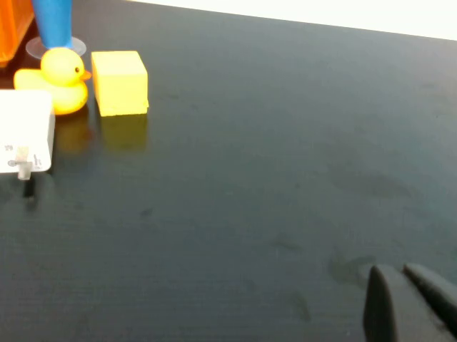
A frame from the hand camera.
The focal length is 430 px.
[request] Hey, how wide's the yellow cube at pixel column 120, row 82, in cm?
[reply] About 4.1 cm
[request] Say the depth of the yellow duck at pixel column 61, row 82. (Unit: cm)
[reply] About 32.2 cm
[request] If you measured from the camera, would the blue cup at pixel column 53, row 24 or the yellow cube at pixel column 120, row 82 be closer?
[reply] The yellow cube
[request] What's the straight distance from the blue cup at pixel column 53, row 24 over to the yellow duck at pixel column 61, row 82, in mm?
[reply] About 95 mm
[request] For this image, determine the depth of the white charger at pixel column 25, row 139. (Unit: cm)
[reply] About 27.0 cm
